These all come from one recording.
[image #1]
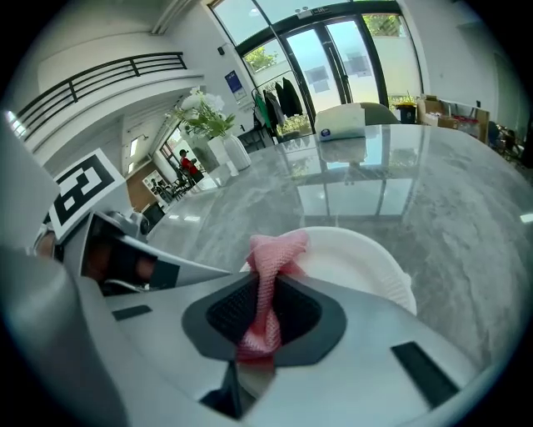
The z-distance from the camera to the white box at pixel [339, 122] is 26 cm.
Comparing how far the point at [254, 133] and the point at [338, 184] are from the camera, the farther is the point at [254, 133].
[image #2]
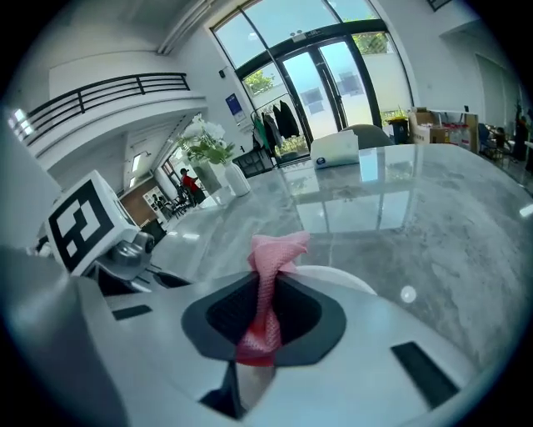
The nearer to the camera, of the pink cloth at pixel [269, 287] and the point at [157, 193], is the pink cloth at pixel [269, 287].
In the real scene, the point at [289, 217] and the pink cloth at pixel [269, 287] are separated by 16 cm, point to point.
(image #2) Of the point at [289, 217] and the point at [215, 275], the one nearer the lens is the point at [215, 275].
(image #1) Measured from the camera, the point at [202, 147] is 301 cm away.
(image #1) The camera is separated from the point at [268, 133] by 261 cm.
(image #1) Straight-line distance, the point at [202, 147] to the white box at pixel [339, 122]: 369 cm.
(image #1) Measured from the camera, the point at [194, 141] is 295 cm away.
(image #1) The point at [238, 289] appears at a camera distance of 7 cm.
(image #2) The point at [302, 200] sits 26 cm from the camera.
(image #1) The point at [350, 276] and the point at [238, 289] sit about 9 cm from each other.
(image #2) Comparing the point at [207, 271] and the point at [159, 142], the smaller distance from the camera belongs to the point at [207, 271].
